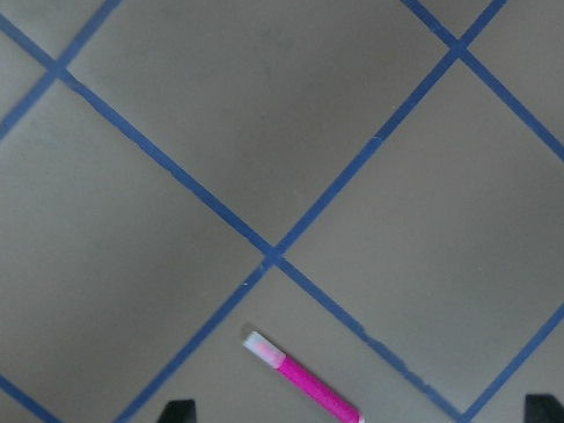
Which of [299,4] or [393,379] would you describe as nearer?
[299,4]

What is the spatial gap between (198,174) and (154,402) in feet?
0.683

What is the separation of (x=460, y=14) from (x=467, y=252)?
0.679 feet

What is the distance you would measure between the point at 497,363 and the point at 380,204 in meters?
0.188

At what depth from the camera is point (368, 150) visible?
0.465 metres

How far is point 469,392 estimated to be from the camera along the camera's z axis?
492mm

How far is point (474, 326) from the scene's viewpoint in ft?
1.591

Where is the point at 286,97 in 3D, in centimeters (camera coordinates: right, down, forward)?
(0.4, -9.6, 45.9)

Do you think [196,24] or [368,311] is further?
[368,311]

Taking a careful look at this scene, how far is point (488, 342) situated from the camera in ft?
1.598

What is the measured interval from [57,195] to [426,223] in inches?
12.53

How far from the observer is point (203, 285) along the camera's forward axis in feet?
1.565

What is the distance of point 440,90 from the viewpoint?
0.460 metres

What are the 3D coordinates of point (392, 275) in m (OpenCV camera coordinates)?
(0.099, 0.057, 0.478)

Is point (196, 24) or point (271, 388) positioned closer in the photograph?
point (196, 24)

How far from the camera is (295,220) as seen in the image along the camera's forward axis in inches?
18.55

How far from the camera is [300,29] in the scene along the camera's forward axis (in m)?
0.453

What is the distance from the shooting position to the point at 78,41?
453mm

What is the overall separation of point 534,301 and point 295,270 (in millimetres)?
223

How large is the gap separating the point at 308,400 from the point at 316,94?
274mm

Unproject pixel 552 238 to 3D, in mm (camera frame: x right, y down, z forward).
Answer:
(247, 24, 477)
